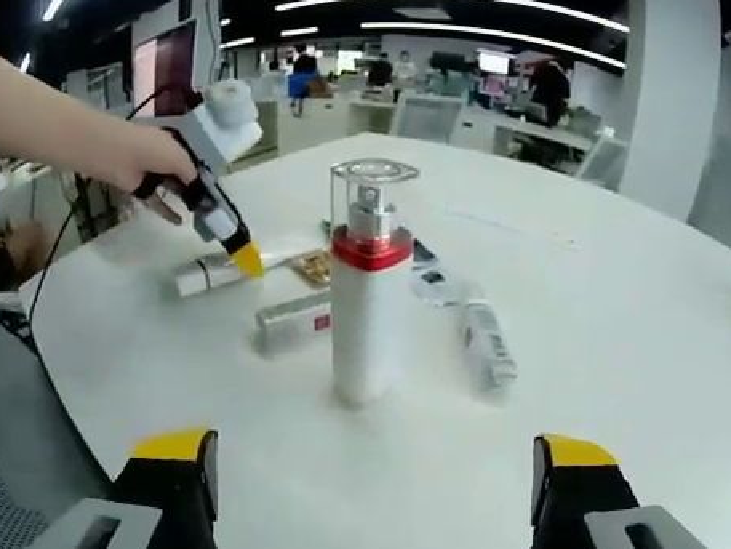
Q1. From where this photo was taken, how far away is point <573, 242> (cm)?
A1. Around 50 centimetres.

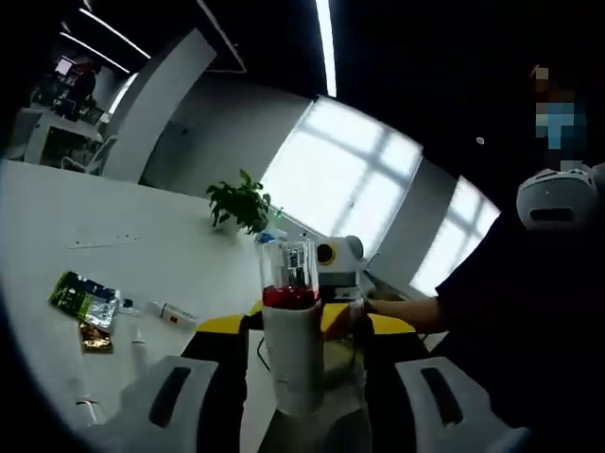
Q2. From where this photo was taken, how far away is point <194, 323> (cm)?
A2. Around 33 centimetres.

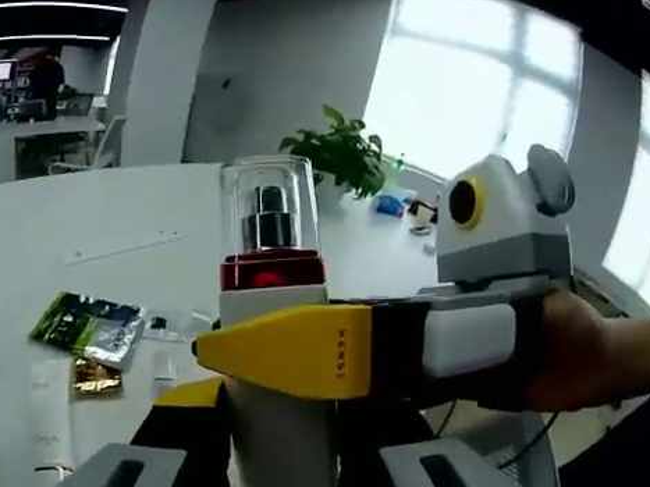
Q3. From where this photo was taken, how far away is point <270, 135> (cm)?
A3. Around 296 centimetres.

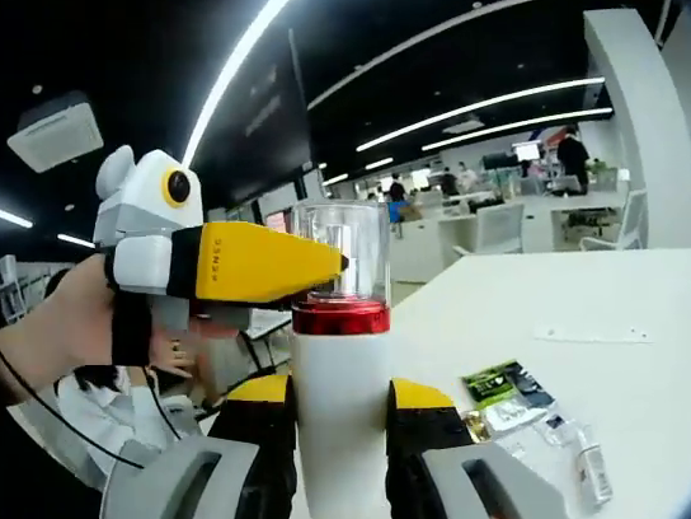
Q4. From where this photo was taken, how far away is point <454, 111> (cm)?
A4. Around 410 centimetres.

